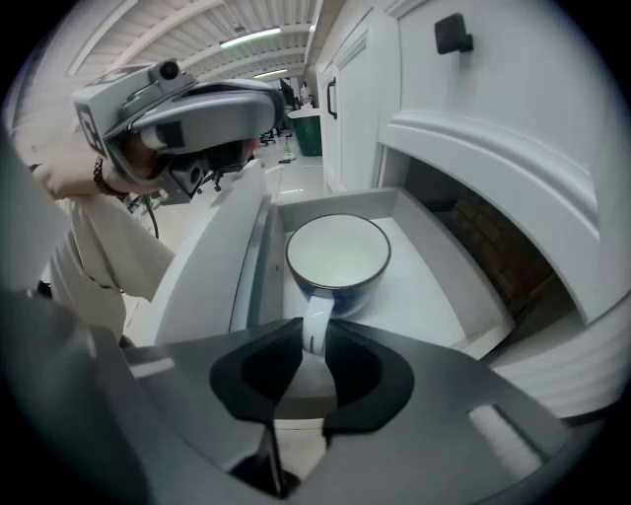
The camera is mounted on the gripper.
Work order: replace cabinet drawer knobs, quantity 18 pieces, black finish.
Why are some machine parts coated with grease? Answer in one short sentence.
Grease reduces friction and wear between moving parts.

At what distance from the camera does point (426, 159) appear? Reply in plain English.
Point (426, 159) appears at a camera distance of 108 millimeters.

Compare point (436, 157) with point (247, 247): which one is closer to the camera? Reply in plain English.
When point (436, 157) and point (247, 247) are compared by distance to the camera, the closer is point (436, 157).

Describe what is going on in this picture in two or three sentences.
A gripper is holding a cup by its handle at an open drawer in a white cabinet. On the left, a person's arm is next to another grey and white device. A long room with ceiling lights stretches away in the background.

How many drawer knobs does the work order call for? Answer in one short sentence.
The work order calls for 18 pieces.

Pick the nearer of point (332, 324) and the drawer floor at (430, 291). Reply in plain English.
Looking at point (332, 324) and the drawer floor at (430, 291), the camera sits closer to point (332, 324).

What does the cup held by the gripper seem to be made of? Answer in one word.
Ceramic

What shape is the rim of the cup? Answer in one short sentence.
The rim of the cup is round.

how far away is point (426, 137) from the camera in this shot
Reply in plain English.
Along the camera's viewing axis, point (426, 137) is 99 millimeters out.

